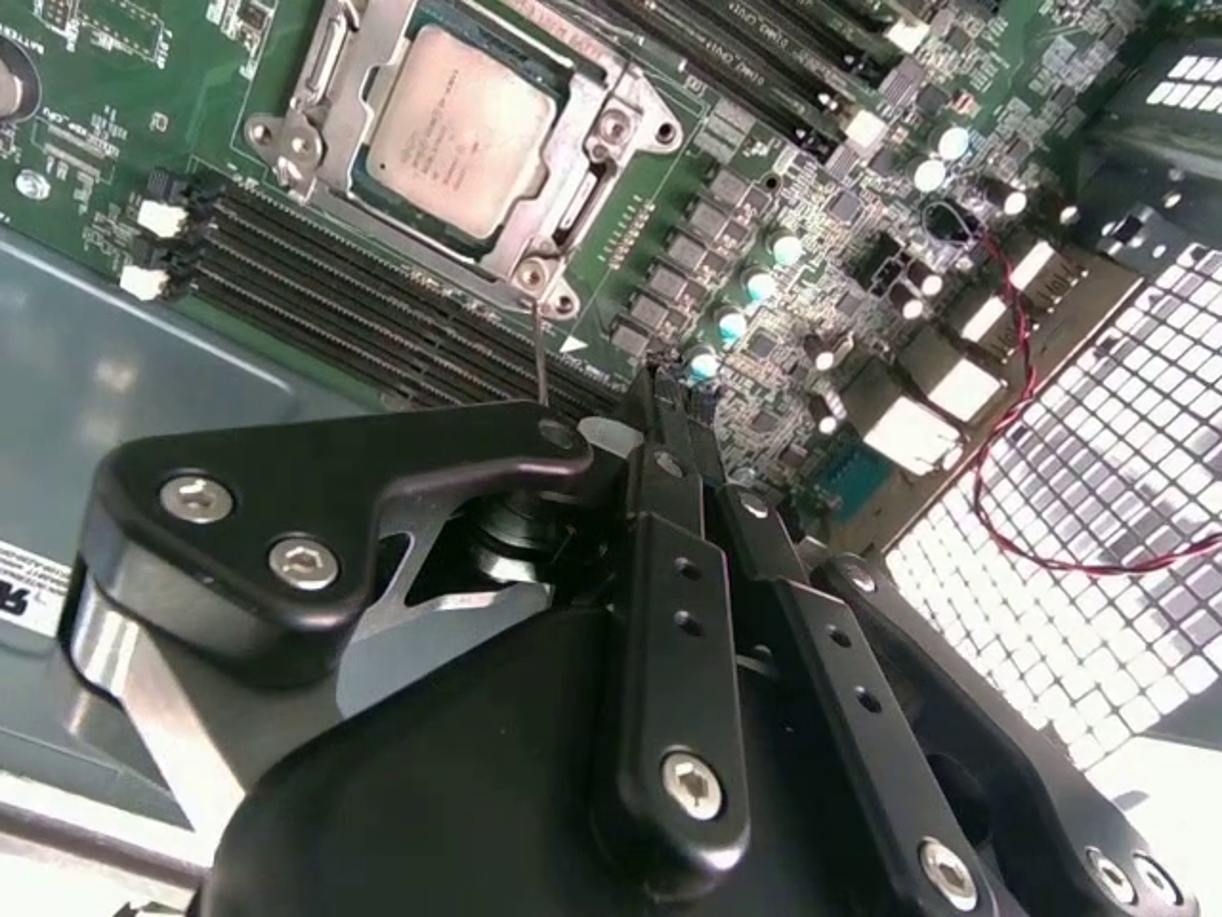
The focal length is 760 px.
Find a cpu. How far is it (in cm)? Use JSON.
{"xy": [455, 130], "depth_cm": 19.6}
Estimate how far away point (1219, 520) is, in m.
0.14
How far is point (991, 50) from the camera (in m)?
0.19
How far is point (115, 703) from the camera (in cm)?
7.5
